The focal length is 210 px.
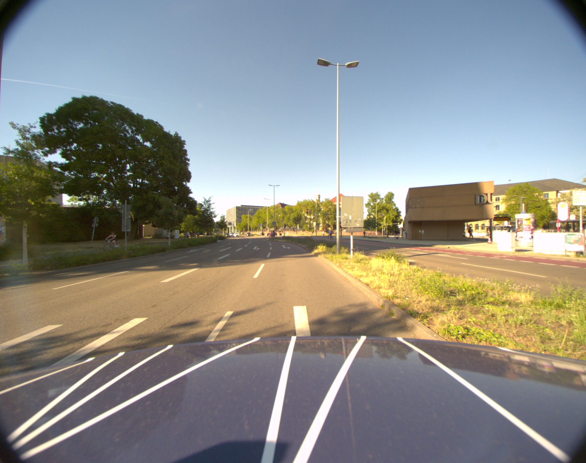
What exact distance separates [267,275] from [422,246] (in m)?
20.3

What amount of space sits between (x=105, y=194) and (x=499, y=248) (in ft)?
138

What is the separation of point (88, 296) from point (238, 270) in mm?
4830

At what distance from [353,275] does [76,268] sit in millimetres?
13549

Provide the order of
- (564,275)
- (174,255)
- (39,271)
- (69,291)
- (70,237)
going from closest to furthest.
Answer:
(69,291) → (564,275) → (39,271) → (174,255) → (70,237)

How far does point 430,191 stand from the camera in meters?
28.2

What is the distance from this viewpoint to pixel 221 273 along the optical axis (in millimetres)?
8681

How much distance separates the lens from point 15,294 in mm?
6331

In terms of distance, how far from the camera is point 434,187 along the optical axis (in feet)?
91.8

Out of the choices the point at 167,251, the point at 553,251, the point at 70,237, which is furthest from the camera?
the point at 70,237

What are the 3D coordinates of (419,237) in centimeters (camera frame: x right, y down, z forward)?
(1952, 56, 3196)

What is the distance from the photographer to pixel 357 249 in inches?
761

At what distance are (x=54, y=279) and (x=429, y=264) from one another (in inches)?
672

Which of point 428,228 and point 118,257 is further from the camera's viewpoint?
point 428,228

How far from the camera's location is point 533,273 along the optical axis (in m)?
7.81

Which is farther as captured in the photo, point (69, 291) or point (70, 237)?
point (70, 237)

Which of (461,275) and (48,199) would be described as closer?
(461,275)

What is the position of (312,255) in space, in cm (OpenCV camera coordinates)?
(123, 149, 1399)

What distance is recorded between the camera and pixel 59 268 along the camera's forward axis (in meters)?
10.3

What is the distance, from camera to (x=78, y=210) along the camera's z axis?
3076 centimetres

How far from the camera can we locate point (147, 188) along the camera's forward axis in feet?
88.2

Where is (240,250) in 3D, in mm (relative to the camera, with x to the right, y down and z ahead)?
(-5281, 1592, 20172)

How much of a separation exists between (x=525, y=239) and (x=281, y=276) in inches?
872
